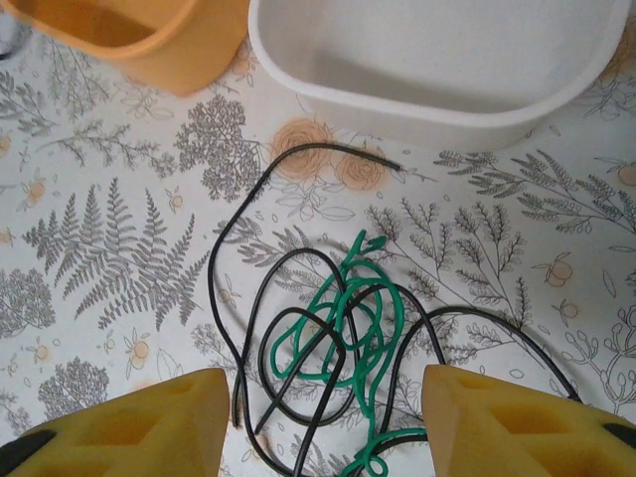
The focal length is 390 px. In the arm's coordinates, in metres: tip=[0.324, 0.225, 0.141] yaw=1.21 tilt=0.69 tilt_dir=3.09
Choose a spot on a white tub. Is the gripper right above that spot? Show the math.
White tub: pixel (460, 75)
Where the gripper would land: (375, 351)
Offset right in the image ~ 0.055 m
Offset up in the image ~ 0.153 m
Image right, in the arm's axes = (cos(yaw), sin(yaw)) = (cos(1.21), sin(1.21)) = (0.353, 0.936)
Image up, in the arm's axes = (-sin(yaw), cos(yaw)) = (-0.936, 0.353)
Move = offset right * image right + offset up * image up = 0.055 * (0.353, 0.936) + 0.153 * (-0.936, 0.353) = (-0.124, 0.105) m
New position = tip + move = (0.324, 0.225) + (-0.124, 0.105) = (0.200, 0.330) m
Distance to move = sqrt((-0.124)**2 + 0.105**2) = 0.162 m
Lined up (within 0.02 m)? 0.162 >= 0.02, so no
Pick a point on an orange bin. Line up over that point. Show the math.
Orange bin: pixel (173, 45)
Where the gripper would land: (375, 351)
Offset right in the image ~ -0.099 m
Offset up in the image ~ 0.165 m
Image right, in the arm's axes = (cos(yaw), sin(yaw)) = (cos(1.21), sin(1.21)) = (0.353, 0.936)
Image up, in the arm's axes = (-sin(yaw), cos(yaw)) = (-0.936, 0.353)
Move = offset right * image right + offset up * image up = -0.099 * (0.353, 0.936) + 0.165 * (-0.936, 0.353) = (-0.189, -0.034) m
New position = tip + move = (0.324, 0.225) + (-0.189, -0.034) = (0.135, 0.191) m
Distance to move = sqrt((-0.189)**2 + (-0.034)**2) = 0.192 m
Lined up already (within 0.02 m)? 0.192 >= 0.02, so no
